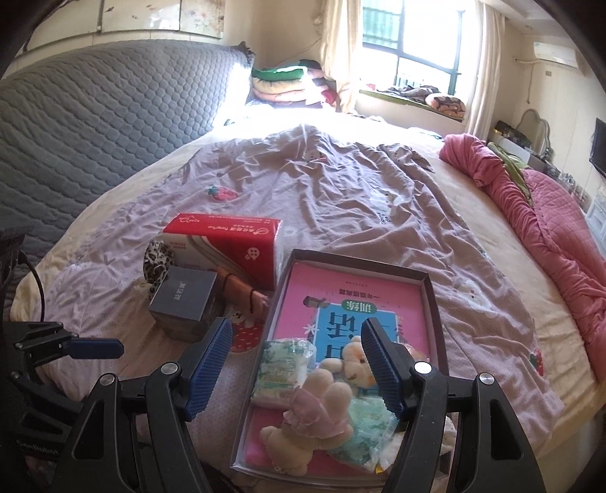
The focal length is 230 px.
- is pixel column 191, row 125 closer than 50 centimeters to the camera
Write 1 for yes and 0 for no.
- 0
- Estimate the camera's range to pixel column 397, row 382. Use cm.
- 6.9 centimeters
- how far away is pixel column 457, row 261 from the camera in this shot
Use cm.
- 40.6 centimeters
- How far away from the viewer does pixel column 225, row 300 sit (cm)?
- 32.3 centimeters
